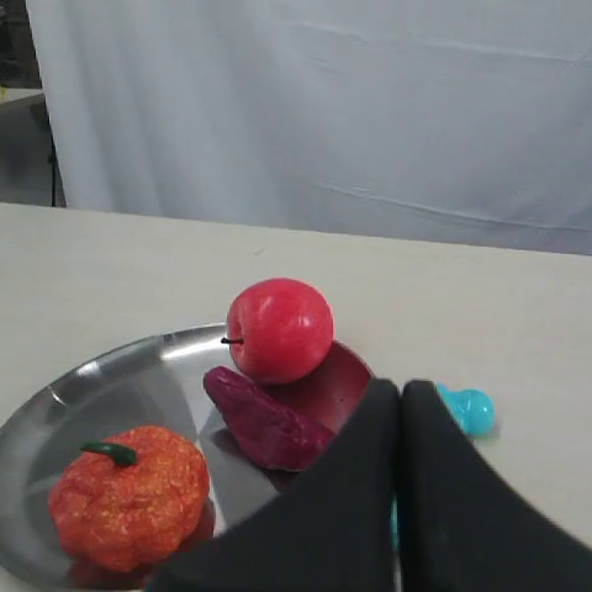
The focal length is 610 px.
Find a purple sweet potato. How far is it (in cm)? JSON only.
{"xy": [279, 438], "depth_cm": 38.1}
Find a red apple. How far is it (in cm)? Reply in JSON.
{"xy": [279, 336], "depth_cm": 43.6}
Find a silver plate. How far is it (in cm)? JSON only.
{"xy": [144, 382], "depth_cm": 47.4}
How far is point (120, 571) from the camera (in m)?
0.314
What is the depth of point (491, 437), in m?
0.415
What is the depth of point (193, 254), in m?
0.708
